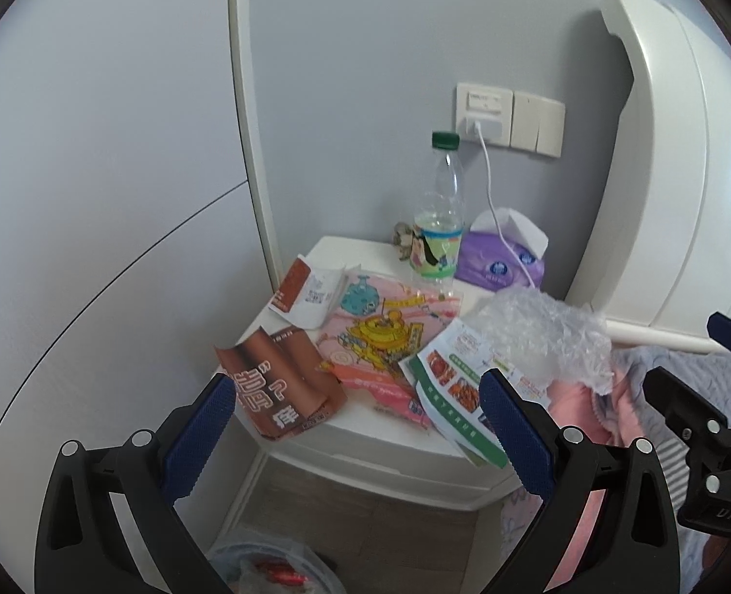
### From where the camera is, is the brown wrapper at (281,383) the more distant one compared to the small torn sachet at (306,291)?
No.

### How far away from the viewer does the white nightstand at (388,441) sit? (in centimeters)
Somewhere near 24.8 centimeters.

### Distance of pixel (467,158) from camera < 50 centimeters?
Yes.

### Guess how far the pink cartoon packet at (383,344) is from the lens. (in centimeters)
Roughly 31.5 centimeters from the viewpoint.

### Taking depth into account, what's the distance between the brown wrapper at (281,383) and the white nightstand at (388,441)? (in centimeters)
About 11.9 centimeters, straight-line.

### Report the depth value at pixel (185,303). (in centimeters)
It's about 35.3 centimeters away.

